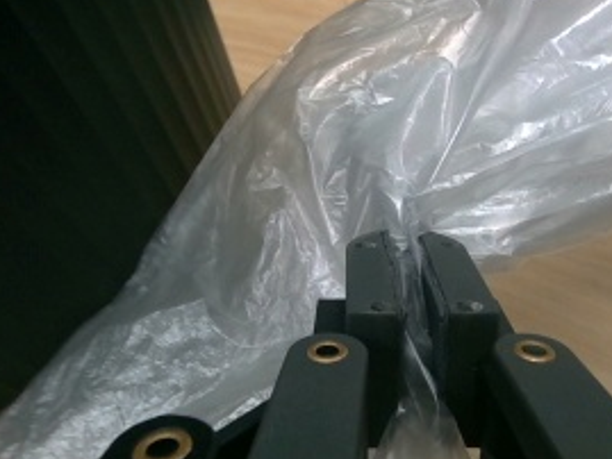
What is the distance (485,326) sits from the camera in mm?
76

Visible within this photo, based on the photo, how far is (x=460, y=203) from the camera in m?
0.123

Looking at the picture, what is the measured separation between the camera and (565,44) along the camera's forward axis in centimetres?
15.0

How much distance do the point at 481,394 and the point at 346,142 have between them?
0.306 ft

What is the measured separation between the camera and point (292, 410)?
0.201 feet

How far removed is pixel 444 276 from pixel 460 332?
0.044 feet

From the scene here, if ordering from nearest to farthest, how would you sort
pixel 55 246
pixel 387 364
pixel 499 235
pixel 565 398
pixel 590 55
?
1. pixel 565 398
2. pixel 387 364
3. pixel 499 235
4. pixel 590 55
5. pixel 55 246

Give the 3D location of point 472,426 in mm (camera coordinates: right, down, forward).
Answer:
(28, 33, 80)

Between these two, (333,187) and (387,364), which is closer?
(387,364)

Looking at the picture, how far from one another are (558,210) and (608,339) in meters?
0.105

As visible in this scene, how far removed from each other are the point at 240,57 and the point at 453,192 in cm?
36.4

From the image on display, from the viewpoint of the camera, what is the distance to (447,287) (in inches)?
3.30

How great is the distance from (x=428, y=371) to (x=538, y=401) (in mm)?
30

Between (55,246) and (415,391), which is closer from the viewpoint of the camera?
(415,391)

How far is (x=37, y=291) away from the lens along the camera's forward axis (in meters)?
0.177

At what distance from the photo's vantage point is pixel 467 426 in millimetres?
80

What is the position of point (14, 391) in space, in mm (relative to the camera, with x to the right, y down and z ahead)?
(-103, 58, 186)

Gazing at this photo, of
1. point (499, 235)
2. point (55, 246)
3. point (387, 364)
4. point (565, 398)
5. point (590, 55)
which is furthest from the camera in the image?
point (55, 246)

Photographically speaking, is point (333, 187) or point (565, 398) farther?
point (333, 187)

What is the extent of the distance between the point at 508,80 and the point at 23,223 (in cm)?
15.7

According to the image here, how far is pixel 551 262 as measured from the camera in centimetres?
21.8

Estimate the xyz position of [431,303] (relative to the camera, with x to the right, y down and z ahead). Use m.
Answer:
(0.023, 0.014, 0.089)

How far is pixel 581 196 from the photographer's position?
4.60 inches
